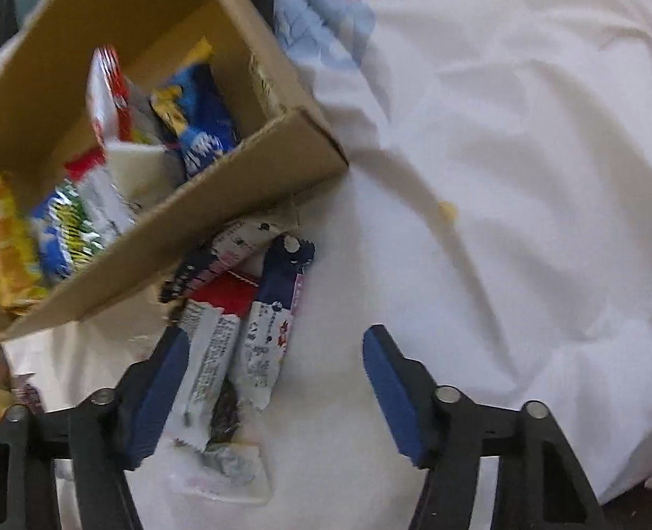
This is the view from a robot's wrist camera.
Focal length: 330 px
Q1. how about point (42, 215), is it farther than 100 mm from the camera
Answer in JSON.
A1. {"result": true}

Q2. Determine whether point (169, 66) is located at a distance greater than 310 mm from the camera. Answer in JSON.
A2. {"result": false}

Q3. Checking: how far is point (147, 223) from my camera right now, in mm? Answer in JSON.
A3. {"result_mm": 95}

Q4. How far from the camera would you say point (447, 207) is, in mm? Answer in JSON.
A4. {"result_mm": 132}

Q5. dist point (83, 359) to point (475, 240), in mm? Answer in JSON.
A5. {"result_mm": 306}

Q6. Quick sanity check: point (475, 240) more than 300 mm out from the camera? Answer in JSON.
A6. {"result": false}

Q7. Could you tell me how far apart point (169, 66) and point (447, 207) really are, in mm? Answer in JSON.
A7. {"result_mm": 214}

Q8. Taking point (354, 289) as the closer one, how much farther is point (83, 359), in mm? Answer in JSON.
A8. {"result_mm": 70}

